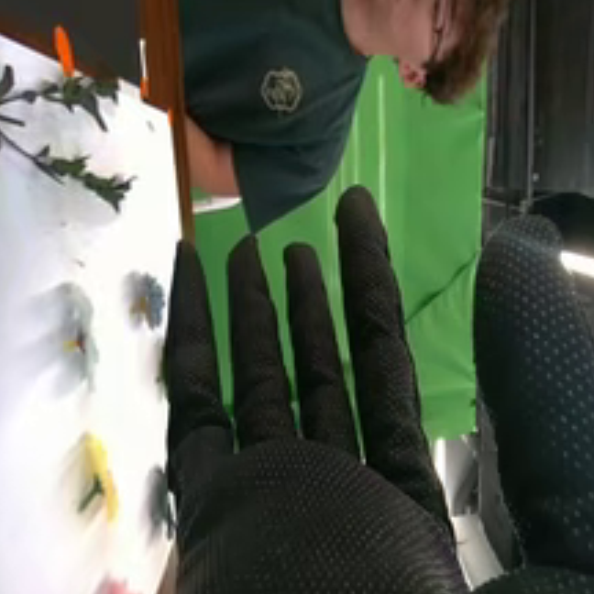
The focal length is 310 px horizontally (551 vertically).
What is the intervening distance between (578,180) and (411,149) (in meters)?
1.704

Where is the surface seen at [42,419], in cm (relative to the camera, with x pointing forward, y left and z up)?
(20.4, 16.6, -4.5)

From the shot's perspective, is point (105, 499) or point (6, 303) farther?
point (105, 499)

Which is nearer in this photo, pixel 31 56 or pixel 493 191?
pixel 31 56

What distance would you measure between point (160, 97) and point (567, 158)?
2.889 metres

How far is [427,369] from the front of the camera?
4.941 feet

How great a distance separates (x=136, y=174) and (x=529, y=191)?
123.38 inches

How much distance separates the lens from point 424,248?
145.5cm

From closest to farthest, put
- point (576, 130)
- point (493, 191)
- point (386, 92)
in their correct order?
point (386, 92) → point (576, 130) → point (493, 191)

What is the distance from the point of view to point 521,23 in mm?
2250

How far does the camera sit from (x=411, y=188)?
56.33 inches

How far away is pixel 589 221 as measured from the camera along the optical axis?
2167 mm

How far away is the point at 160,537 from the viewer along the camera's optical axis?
1.132 ft

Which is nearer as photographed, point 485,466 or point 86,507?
point 86,507

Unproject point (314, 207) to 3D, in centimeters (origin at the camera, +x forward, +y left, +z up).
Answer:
(141.1, -8.1, 22.9)

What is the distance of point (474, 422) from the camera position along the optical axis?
1540 mm

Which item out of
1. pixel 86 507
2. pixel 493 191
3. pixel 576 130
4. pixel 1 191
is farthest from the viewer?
pixel 493 191

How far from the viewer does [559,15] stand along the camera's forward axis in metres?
2.076

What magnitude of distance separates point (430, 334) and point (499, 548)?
2.223 metres

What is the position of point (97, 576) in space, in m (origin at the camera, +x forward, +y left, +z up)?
(0.245, 0.157, -0.123)

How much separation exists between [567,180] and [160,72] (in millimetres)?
2919

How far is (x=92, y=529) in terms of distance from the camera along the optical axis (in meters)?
0.242

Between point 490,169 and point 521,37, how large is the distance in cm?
66.6
